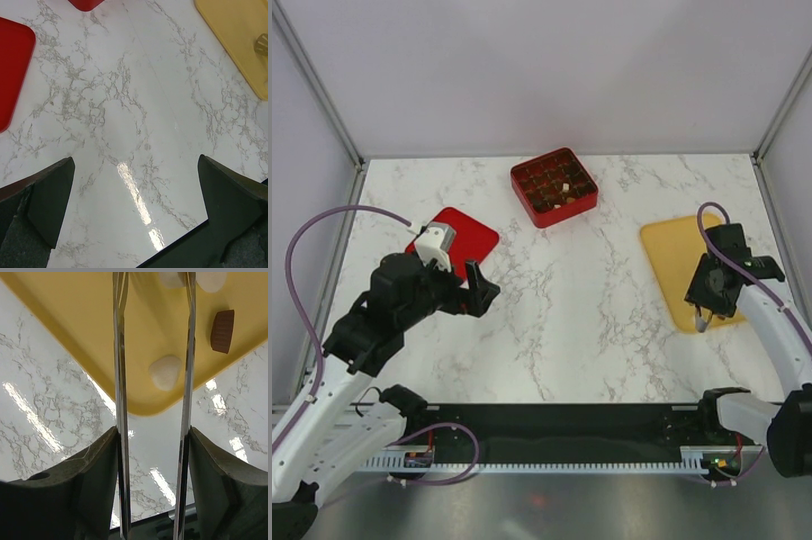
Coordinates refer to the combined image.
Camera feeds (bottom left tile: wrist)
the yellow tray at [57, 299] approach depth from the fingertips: 11.8 centimeters.
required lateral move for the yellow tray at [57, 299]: Left.
